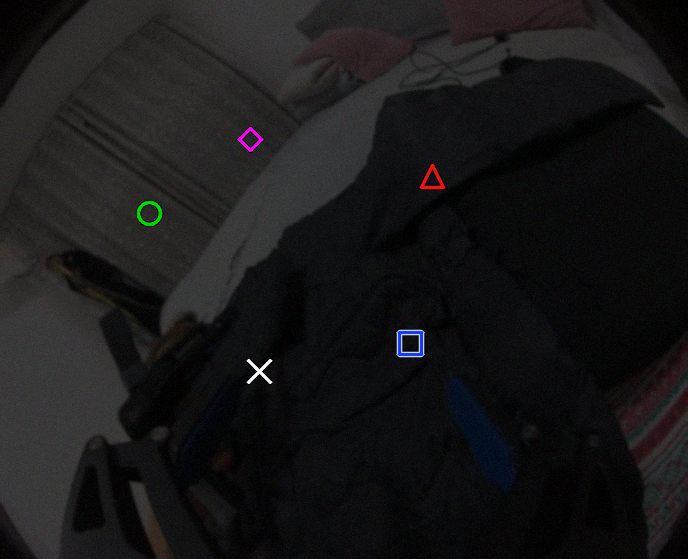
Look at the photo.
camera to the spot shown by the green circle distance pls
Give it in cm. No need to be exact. Approx. 197 centimeters
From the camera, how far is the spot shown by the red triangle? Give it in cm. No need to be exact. Approx. 19 centimeters
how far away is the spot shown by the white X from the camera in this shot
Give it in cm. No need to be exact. Approx. 34 centimeters
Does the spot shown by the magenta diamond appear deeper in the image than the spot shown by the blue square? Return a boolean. True
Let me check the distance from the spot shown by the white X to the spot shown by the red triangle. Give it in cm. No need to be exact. Approx. 31 centimeters
